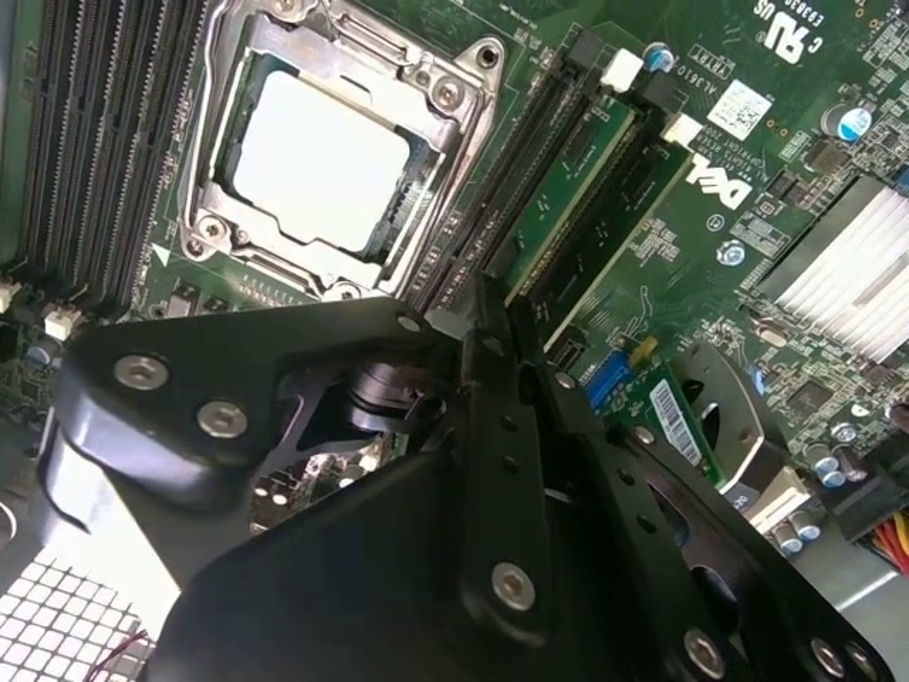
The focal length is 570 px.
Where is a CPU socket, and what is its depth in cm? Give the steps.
Location: (343, 134)
Edge pixels: (201, 118), (462, 181)
Size in the image = sqrt((462 - 201)**2 + (181 - 118)**2) = 268 px
True size ~ 7.7 cm
Distance = focal length * true size / size in the image = 570 * 7.7 / 268 = 16.4 cm
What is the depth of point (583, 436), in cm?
10.5
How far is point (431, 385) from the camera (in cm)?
11.9
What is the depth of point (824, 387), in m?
0.194
